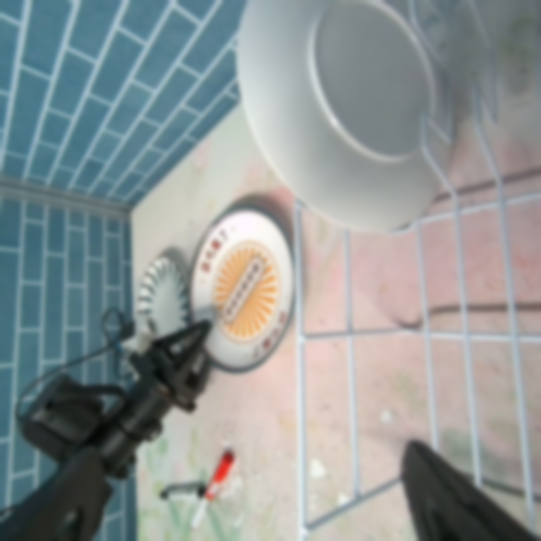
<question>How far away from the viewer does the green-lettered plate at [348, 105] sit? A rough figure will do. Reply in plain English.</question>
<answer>About 19 cm.</answer>
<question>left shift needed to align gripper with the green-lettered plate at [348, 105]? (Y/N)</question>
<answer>N</answer>
